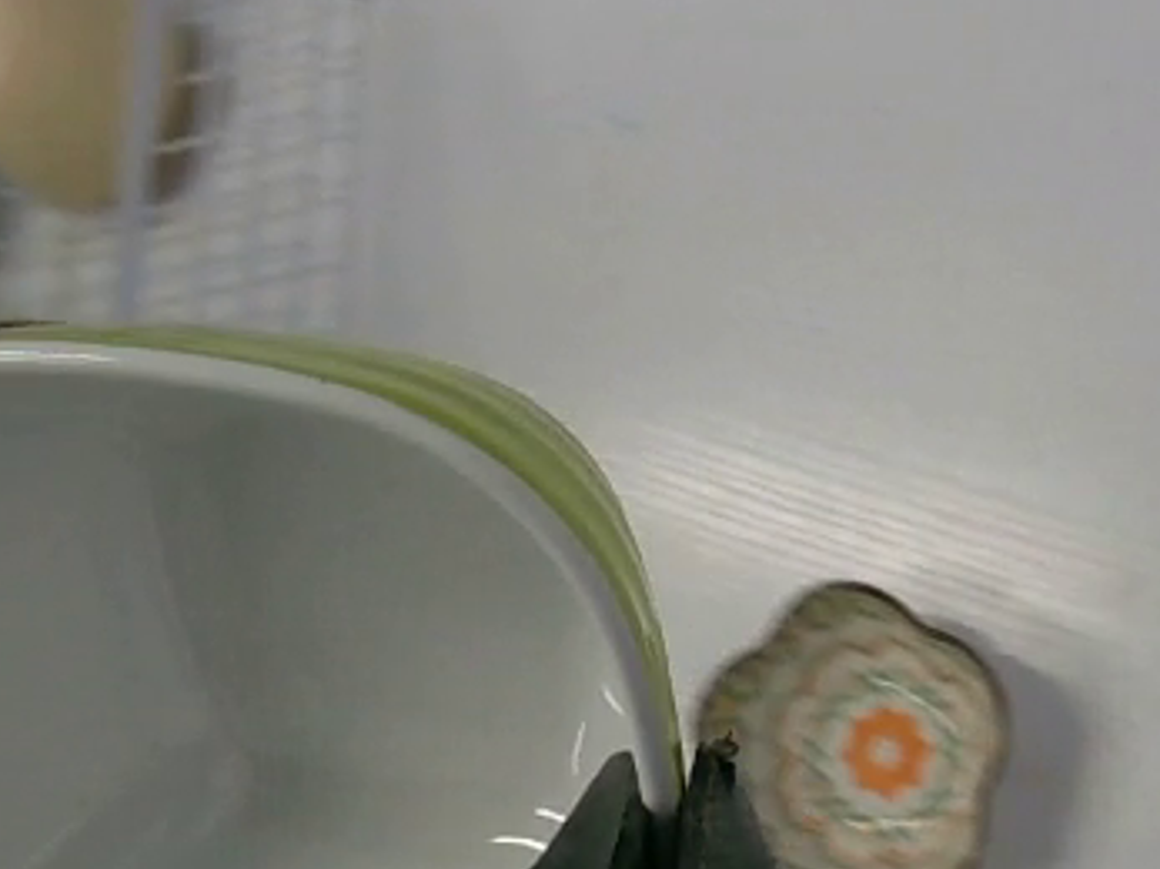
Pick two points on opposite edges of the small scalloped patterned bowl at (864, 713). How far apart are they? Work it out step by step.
Real size ≈ 9.4 cm
Edge pixels: (763, 643), (975, 866)
Size in the image = √((975 - 763)² + (866 - 643)²) = 308 px
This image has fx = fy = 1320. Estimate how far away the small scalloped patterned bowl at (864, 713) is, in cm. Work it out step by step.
Depth = focal length × real size / size in the image = 1320 × 9.4 / 308 = 40.3 cm
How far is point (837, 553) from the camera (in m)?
0.438
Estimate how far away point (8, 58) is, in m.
0.558
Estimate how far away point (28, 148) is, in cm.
57.8
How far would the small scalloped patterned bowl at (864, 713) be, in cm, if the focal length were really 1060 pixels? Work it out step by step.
Depth = focal length × real size / size in the image = 1060 × 9.4 / 308 = 32.4 cm
